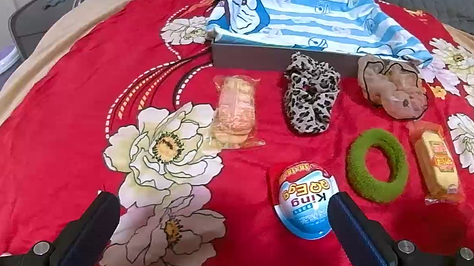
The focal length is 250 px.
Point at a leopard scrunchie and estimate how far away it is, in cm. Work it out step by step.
Pixel: (310, 92)
Endpoints: (285, 89), (334, 102)
Apparent size = √((334 - 285)² + (102 - 89)²) = 51 px
Real size ≈ 5.0 cm
Distance from the camera = focal length × real size / apparent size = 250 × 5.0 / 51 = 24.5 cm
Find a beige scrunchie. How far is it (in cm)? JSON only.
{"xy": [393, 88], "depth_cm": 23.9}
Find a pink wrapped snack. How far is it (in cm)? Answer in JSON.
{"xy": [235, 112], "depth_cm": 21.9}
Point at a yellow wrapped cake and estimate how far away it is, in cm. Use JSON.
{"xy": [437, 166], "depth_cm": 17.9}
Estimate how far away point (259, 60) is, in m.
0.28
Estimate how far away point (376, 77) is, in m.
0.25
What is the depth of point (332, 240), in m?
0.16
